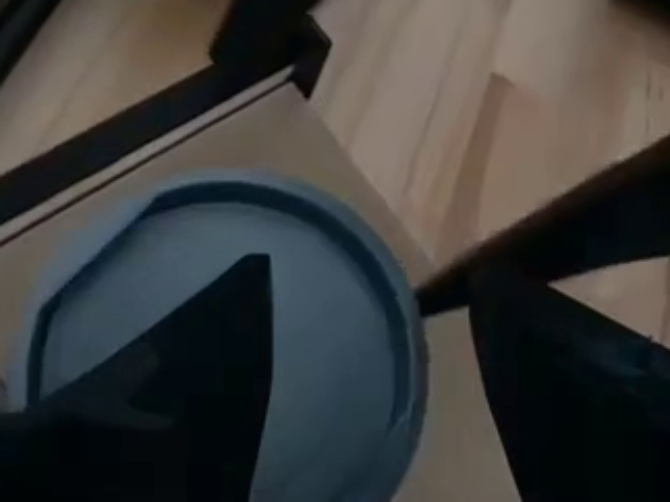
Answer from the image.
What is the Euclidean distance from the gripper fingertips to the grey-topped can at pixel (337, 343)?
1.2 cm
